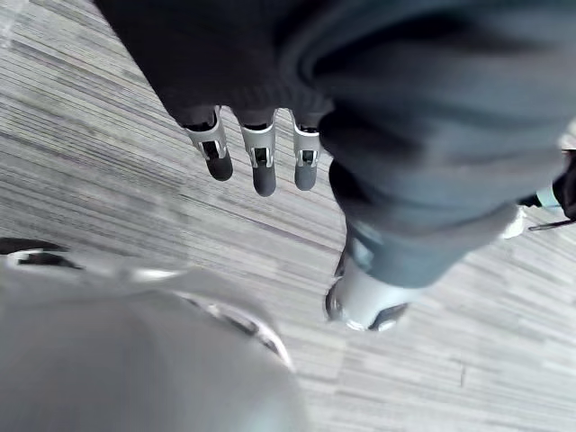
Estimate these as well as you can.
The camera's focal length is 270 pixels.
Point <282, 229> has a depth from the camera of 57.9cm.
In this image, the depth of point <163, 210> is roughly 49.3cm.
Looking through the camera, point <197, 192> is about 51.7cm away.
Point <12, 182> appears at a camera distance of 41.8cm.
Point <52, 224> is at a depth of 43.3cm.
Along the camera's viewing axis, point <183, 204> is 50.6cm out.
